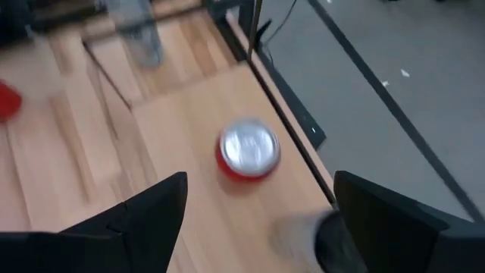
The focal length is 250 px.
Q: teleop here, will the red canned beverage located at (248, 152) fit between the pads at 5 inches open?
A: yes
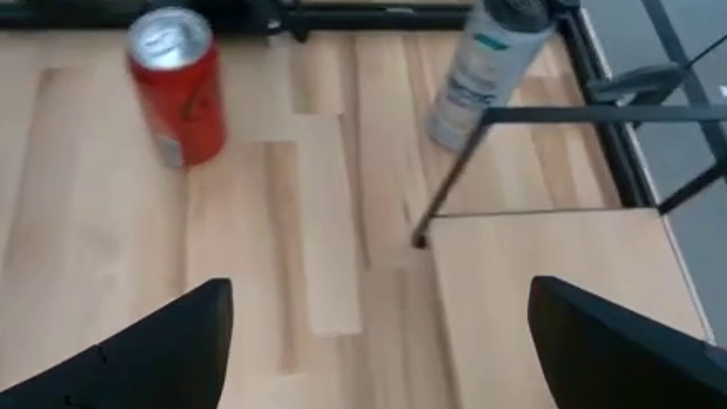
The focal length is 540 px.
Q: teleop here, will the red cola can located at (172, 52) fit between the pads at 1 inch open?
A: no
